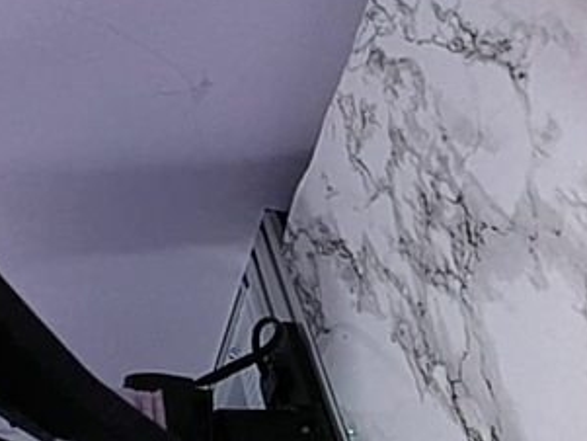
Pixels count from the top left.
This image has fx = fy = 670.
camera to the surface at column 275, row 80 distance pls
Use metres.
0.51m
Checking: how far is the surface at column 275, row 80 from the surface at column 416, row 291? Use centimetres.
24cm
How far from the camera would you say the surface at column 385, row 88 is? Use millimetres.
396mm
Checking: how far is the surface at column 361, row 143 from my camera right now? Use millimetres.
416mm
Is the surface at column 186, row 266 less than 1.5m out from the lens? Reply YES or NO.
YES
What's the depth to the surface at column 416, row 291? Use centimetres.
34cm
